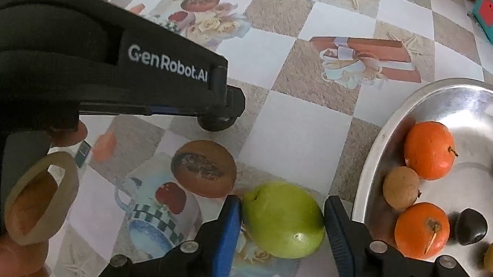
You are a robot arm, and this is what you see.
Q: gripper aperture needed for the green fruit at 282,218? Measure in centimetres. A rough figure will do.
A: Looks like 4 centimetres.
Q: Is it the metal tray or the green fruit at 282,218 that's closer to the camera?
A: It looks like the green fruit is nearer.
Q: In the actual world, the green fruit at 282,218 is how far from the metal tray at 488,124? Measure in centimetres. A rough figure will do.
A: approx 19 centimetres
